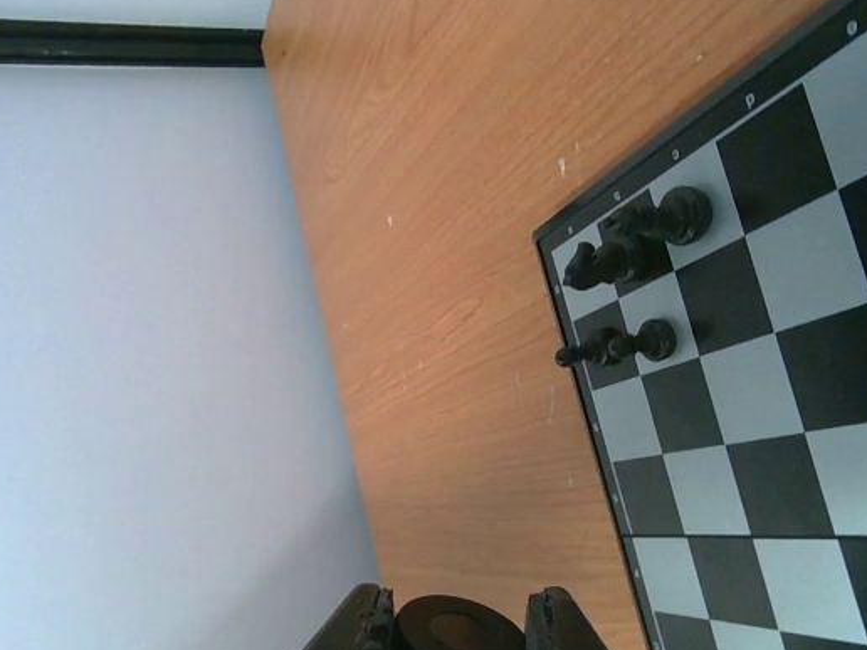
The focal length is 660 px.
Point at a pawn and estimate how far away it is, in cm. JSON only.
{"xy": [609, 345], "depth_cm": 26.2}
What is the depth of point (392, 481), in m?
0.584
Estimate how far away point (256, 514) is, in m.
0.678
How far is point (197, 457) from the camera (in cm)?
66.5
